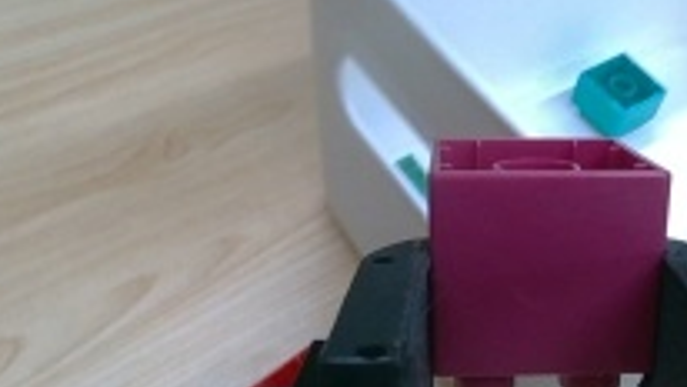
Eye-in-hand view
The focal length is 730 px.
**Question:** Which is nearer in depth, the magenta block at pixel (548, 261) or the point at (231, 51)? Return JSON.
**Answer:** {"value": "magenta block at pixel (548, 261)"}

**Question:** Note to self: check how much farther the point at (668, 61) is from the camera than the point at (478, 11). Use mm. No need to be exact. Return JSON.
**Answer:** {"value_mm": 66}

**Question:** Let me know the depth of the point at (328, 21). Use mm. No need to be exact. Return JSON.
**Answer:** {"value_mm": 220}

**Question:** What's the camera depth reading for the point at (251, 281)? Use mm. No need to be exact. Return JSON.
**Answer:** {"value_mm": 297}

